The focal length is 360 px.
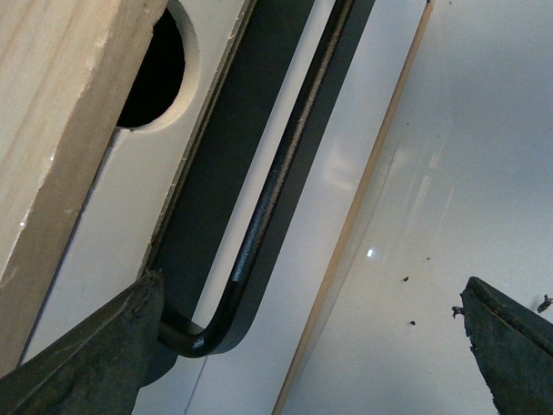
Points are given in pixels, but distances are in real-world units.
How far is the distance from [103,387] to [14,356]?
36mm

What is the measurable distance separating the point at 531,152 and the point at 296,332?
189 mm

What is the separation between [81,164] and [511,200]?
238 millimetres

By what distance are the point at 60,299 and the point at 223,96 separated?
0.076 metres

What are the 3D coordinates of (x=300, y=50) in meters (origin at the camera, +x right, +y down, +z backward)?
(0.009, -0.058, -0.135)

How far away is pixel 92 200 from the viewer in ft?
0.315

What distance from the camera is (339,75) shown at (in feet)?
0.372

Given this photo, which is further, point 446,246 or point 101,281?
point 446,246

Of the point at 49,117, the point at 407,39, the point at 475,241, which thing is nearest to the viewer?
the point at 49,117

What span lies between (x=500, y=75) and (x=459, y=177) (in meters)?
0.076

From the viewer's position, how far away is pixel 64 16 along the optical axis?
100 mm

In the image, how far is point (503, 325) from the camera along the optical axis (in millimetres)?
83

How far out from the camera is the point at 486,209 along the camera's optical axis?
9.07 inches

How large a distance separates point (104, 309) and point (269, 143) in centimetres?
8.1

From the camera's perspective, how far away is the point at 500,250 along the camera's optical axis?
22.1 cm

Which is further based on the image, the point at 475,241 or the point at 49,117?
the point at 475,241

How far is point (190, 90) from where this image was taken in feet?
0.371

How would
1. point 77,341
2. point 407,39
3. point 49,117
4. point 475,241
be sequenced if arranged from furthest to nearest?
point 407,39
point 475,241
point 49,117
point 77,341

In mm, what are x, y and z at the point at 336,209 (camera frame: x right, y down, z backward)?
(39, 1, -237)

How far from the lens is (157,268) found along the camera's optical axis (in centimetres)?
11.5

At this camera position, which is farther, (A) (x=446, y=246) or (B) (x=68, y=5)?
(A) (x=446, y=246)

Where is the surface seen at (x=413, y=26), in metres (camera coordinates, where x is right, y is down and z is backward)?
(0.098, -0.130, -0.259)

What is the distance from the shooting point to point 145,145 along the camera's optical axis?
104 millimetres
